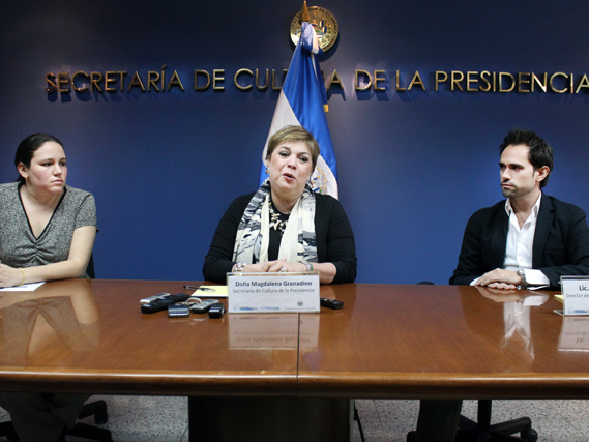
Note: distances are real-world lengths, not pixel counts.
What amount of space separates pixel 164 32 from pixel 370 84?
62.8 inches

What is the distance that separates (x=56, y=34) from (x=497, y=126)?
341 cm

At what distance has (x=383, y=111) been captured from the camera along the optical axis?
130 inches

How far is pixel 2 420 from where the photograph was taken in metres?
2.05

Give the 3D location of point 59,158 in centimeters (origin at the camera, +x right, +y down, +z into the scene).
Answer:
(-111, -29, 203)

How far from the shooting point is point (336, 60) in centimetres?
327

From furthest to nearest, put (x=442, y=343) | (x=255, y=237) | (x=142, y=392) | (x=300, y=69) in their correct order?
(x=300, y=69)
(x=255, y=237)
(x=442, y=343)
(x=142, y=392)

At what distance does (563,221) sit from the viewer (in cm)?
198

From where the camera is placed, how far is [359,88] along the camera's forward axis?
327cm

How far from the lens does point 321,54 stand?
3.18 m

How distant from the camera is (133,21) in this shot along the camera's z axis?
3.28m

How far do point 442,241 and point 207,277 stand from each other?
2.15m

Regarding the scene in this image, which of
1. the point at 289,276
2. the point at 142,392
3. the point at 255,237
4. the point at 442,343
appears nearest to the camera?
the point at 142,392

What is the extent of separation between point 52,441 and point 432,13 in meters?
3.44

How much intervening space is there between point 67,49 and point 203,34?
1.06 m

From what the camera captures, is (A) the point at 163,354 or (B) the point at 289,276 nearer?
(A) the point at 163,354

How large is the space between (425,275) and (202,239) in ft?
5.71

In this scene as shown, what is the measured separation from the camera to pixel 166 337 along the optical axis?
1.04 m

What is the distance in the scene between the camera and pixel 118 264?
338 centimetres

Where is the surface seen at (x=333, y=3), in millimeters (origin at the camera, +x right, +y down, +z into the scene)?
(289, -1605, 3244)

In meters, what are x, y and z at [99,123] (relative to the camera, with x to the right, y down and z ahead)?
(-1.49, -0.75, 3.31)

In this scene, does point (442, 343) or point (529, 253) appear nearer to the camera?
point (442, 343)

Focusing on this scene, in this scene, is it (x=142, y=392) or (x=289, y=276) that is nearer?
(x=142, y=392)
